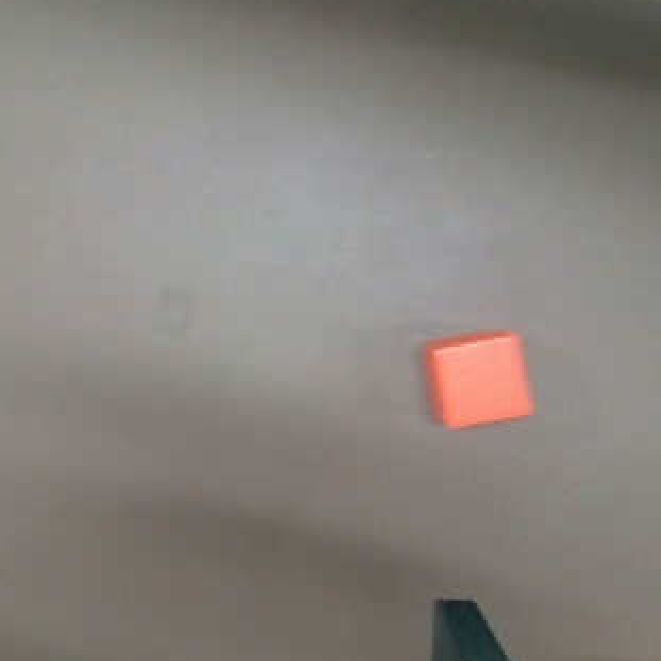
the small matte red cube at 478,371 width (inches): 2.2
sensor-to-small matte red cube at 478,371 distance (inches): 18.9
